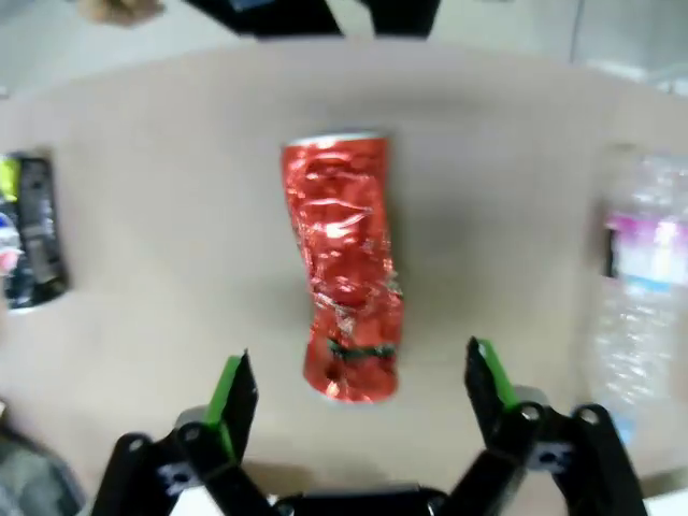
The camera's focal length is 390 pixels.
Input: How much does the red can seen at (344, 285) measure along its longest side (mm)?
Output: 110
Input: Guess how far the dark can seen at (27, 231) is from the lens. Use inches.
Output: 7.6
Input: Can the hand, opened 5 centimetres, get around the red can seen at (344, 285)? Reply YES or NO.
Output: YES
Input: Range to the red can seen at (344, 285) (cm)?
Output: 15.6
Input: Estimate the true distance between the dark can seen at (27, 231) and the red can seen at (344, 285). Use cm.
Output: 21.5
